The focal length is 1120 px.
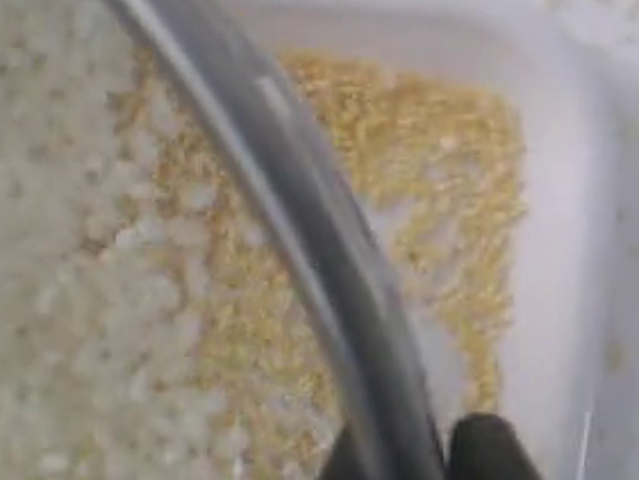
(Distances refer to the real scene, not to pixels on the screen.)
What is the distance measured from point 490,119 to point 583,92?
1.7 cm

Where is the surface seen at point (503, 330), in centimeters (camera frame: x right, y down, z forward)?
(3.2, 1.6, 19.4)

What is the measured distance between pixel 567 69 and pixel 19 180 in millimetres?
99

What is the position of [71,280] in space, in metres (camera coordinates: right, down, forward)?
(-0.028, 0.005, 0.131)

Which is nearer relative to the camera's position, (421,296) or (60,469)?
(60,469)

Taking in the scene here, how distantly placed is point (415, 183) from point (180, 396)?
78mm

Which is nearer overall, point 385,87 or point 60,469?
point 60,469

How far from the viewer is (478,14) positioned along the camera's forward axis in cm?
19.4

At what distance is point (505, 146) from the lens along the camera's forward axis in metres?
0.194

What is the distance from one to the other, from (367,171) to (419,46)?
24 millimetres

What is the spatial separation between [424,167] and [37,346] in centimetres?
8.7

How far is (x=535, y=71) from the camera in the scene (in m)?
0.192

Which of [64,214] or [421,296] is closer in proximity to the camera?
[64,214]

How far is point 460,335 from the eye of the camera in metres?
0.196

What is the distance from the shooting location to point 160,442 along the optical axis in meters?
0.131

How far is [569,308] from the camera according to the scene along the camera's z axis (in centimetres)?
19.1

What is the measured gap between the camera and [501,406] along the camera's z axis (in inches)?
7.65

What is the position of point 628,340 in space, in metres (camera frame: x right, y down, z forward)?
(0.055, 0.018, 0.195)

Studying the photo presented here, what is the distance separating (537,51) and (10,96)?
9.6 cm

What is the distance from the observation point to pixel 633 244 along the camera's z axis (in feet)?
0.638

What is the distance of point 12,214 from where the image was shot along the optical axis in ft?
0.430
